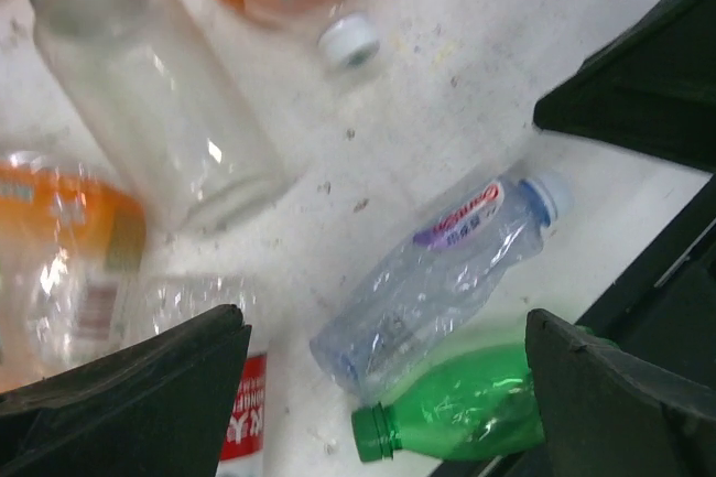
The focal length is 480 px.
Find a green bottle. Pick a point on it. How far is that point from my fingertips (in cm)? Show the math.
Where the fingertips would meet: pixel (383, 316), depth: about 14.9 cm
Green bottle: pixel (465, 415), depth: about 26.8 cm
Forward = object depth - fingertip depth = 26.8 - 14.9 = 11.9 cm
Right of the fingertips: about 4.2 cm
Down from the fingertips: about 6.9 cm
Distance = sqrt(forward^2 + right^2 + down^2) = sqrt(11.9^2 + 4.2^2 + 6.9^2) = 14.4 cm
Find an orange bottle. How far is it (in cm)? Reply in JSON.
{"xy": [338, 33], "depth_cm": 24.3}
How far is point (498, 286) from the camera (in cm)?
31.5
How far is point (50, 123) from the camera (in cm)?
26.1
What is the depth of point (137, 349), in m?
0.103
